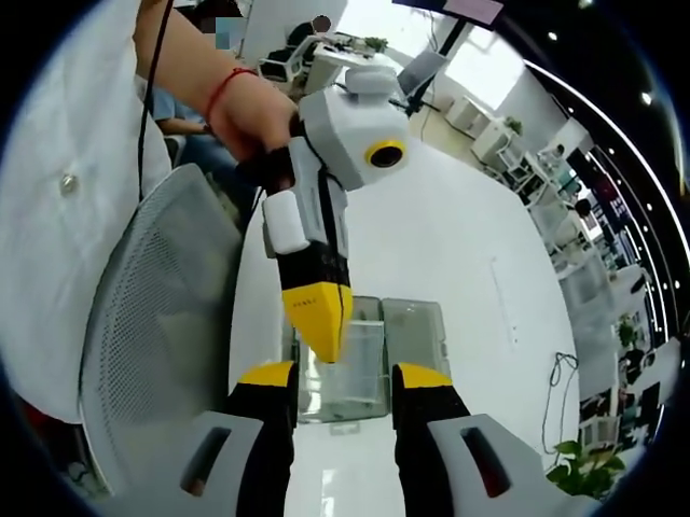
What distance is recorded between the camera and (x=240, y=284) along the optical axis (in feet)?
0.962

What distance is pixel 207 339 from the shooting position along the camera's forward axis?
0.806 feet

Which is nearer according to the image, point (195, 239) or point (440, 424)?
point (440, 424)

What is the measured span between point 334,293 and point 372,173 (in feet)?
0.295

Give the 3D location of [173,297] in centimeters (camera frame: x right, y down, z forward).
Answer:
(-20.2, 4.0, 20.9)

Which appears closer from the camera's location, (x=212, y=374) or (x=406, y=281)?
(x=212, y=374)

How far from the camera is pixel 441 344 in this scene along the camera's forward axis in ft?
1.050

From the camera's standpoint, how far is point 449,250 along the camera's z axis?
18.64 inches

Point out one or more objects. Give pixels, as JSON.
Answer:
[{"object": "grey mesh chair", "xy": [152, 345]}, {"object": "box", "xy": [361, 393]}]

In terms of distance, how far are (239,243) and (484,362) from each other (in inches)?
19.46

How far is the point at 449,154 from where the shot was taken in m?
2.633

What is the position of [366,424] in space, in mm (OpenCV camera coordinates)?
(27, 219, 253)

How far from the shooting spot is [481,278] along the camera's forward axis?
471mm

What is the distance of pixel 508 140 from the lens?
2427 mm

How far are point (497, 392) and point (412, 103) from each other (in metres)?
0.995

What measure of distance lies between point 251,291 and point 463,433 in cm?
29.7

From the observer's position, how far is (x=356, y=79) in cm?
10.6

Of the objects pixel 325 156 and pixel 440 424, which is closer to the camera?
pixel 440 424
